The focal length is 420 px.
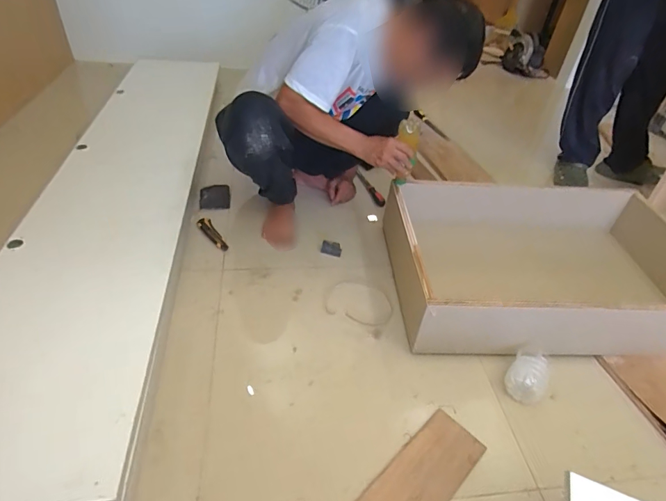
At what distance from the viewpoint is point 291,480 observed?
2.483ft

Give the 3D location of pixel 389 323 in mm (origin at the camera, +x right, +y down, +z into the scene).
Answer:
(142, 182, 1061)

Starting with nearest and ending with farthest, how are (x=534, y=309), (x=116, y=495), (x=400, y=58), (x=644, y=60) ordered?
(x=116, y=495) → (x=534, y=309) → (x=400, y=58) → (x=644, y=60)

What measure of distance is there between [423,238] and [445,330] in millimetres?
489

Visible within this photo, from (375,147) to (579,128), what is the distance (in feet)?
3.14

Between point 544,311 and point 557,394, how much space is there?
0.629 feet

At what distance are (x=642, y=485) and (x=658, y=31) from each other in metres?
1.39

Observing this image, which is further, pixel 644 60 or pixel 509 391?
pixel 644 60

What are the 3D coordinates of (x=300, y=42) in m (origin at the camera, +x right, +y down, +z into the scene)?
(-0.083, -0.530, 1.078)

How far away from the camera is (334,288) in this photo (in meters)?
1.13

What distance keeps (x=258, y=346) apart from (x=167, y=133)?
96.2 cm

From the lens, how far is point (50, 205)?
4.459 ft

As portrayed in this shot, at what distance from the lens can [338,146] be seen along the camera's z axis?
1.13 metres

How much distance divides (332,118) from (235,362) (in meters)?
0.66

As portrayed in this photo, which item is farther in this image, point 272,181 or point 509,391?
point 272,181

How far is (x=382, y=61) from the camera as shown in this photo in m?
1.08

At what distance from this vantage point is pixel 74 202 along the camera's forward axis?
137.7 centimetres

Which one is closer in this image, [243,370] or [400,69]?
[243,370]

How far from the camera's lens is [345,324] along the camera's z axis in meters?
1.04

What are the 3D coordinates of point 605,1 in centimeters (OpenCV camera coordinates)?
(86.5, -78.8, 134.2)

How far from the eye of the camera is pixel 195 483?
0.74 metres

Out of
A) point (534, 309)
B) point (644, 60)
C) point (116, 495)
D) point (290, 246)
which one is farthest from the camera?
point (644, 60)

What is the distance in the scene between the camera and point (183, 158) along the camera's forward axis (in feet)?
4.95
